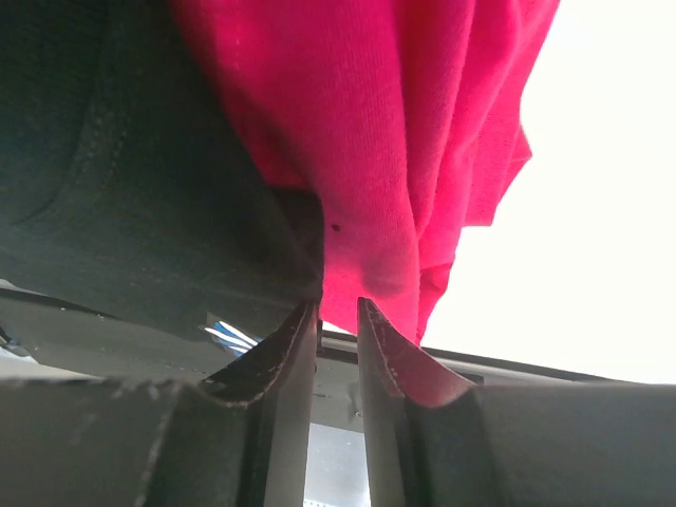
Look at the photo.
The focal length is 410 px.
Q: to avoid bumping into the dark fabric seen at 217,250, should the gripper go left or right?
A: Right.
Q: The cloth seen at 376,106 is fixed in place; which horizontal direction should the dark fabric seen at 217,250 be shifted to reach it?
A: Right.
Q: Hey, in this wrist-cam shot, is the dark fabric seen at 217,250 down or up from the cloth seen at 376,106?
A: Down.
